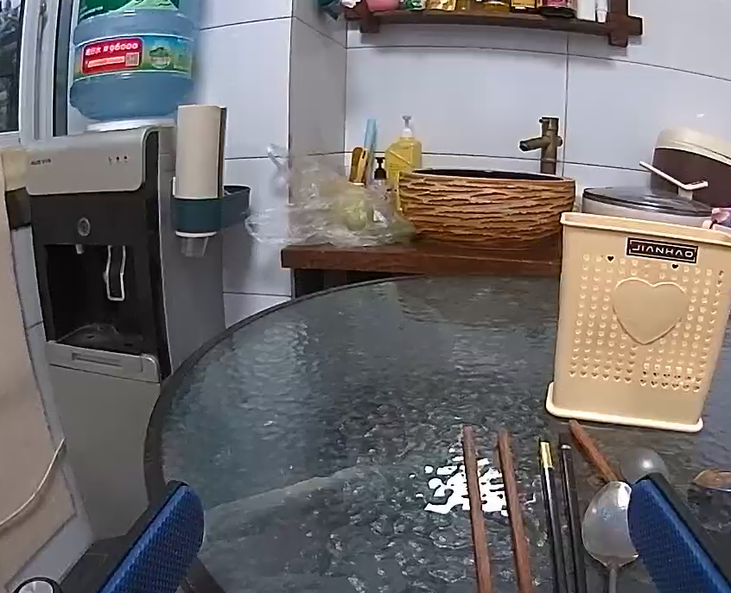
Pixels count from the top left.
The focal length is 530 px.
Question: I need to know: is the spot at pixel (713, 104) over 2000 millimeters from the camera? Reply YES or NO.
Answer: NO

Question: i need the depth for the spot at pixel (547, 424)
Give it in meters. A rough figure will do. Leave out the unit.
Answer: 0.39

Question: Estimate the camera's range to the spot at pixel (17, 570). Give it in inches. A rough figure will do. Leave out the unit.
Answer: 34

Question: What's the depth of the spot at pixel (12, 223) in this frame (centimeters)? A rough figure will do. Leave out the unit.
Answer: 90

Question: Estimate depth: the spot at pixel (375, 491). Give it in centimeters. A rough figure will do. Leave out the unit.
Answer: 32

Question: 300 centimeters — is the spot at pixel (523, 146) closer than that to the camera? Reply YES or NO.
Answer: YES

